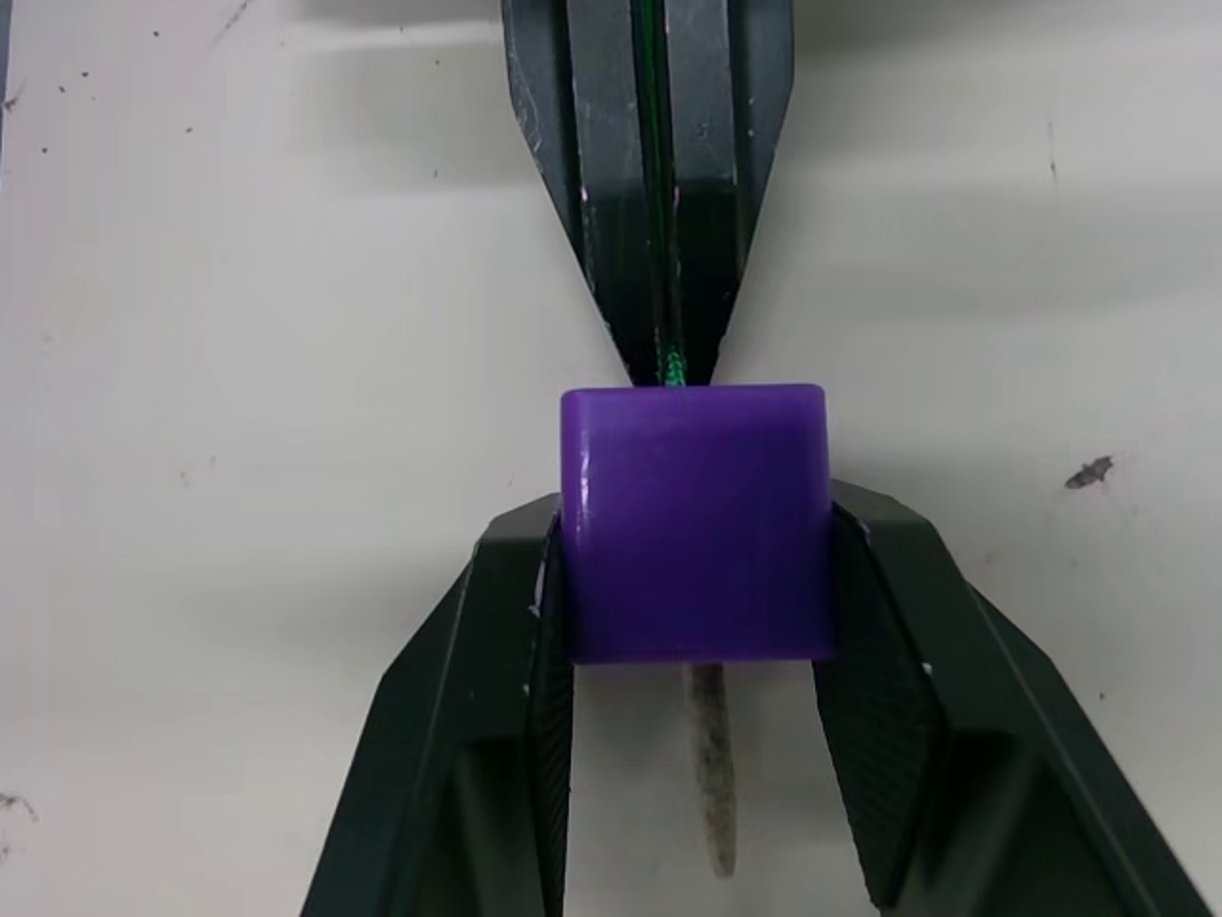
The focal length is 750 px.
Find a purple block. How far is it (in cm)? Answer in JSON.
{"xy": [694, 488], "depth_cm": 7.8}
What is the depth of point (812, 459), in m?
0.079
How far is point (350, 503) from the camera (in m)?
0.107
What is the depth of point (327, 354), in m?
0.112
